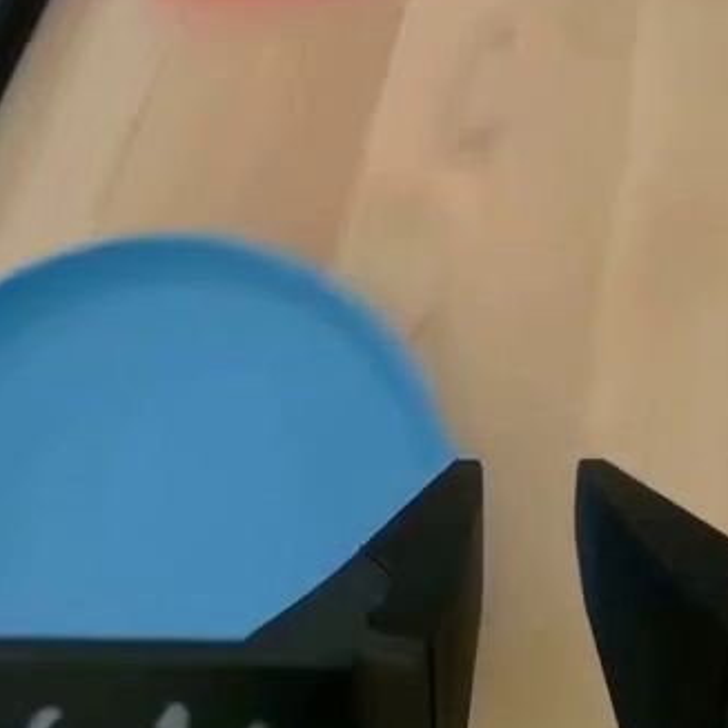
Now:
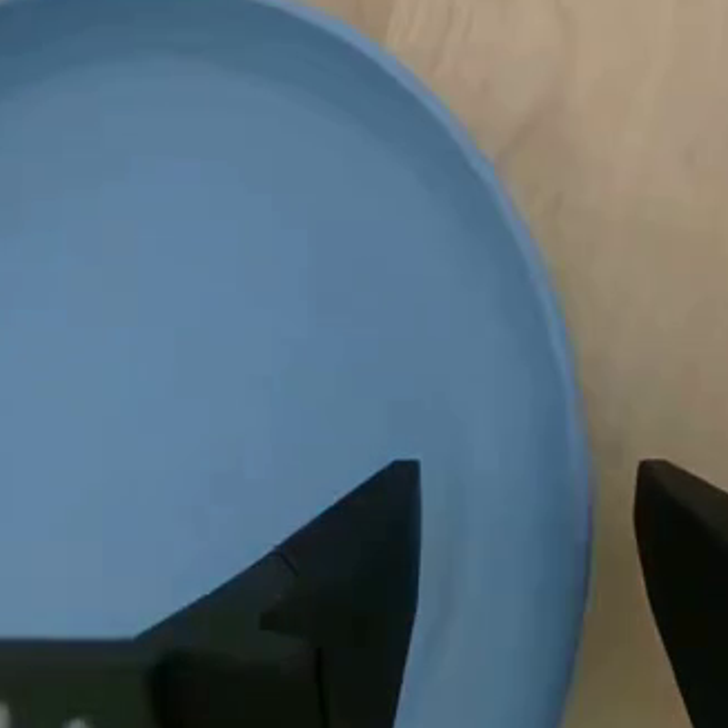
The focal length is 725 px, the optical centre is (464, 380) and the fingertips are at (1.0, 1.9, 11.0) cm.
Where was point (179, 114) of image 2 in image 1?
[192, 332]
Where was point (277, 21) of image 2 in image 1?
[260, 261]
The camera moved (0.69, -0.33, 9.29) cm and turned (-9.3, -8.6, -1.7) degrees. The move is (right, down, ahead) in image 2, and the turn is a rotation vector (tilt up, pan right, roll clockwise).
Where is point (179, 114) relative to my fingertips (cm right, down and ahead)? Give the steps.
In image 1: (192, 332)
Lens distortion: small
With the camera's turn undone = (192, 332) rotated by (9.3, 8.6, 1.7) degrees = (309, 210)
Parallax in x = 309 - 179 = 130 px
Pixels from centre = 309 - 464 = -155 px
Depth = (focal length * move right - pixels from centre * move ahead) / parallax = (725 * 0.69 - (-155) * 9.29) / 130 = (500.25 - (-1439.95)) / 130 = 1940.2 / 130 = 14.9 cm
Right of the camera = (x - centre x) * depth / focal length = (179 - 464) * 14.9 / 725 = -5.9 cm
Down from the camera = (y - centre y) * depth / focal length = (114 - 380) * 14.9 / 725 = -5.5 cm
From the fingertips = (right, down, depth) - fingertips = (-5.9, -5.5, 14.9) - (1.0, 1.9, 11.0) = (-6.9, -7.4, 3.9) cm
Is that point where the fingertips would close? no
